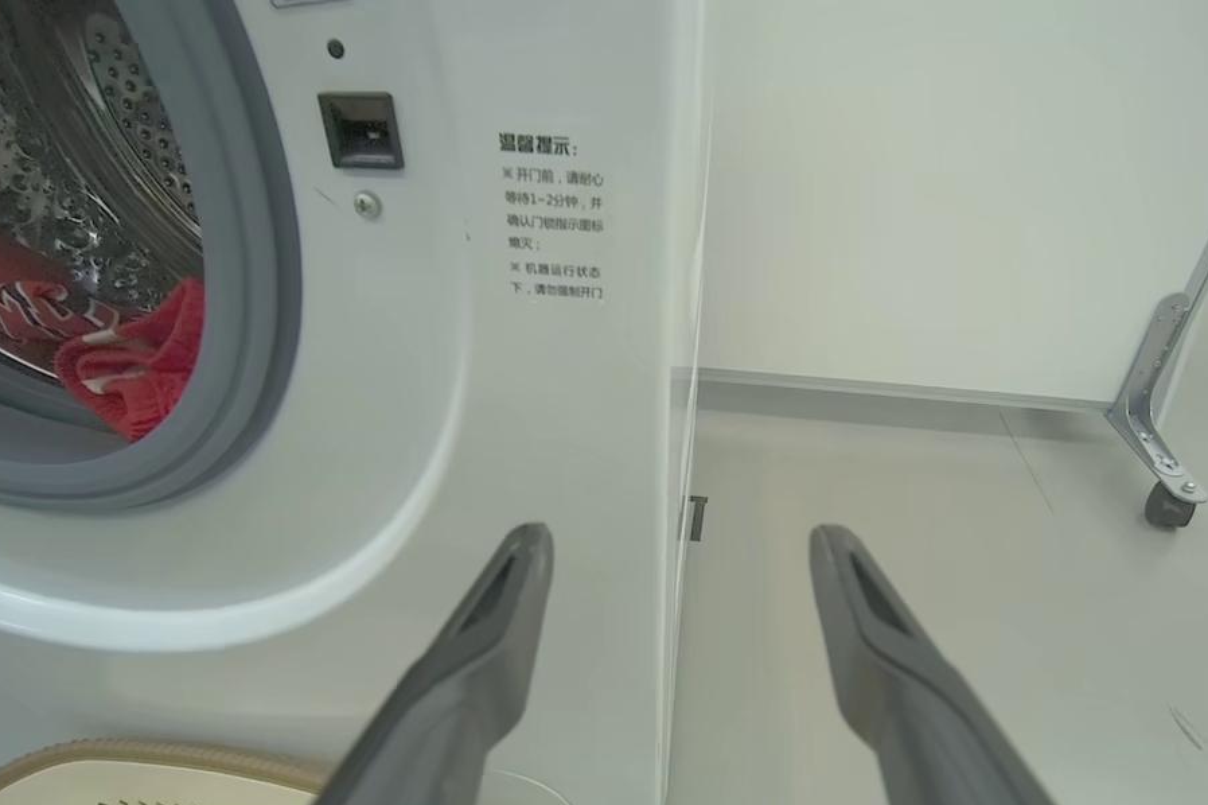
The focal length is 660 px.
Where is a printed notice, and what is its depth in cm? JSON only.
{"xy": [556, 186], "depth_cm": 17.7}
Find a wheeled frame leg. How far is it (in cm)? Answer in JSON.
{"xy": [1177, 493], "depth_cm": 73.6}
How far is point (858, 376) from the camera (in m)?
0.87
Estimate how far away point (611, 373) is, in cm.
21.1
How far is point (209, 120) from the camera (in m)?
0.19
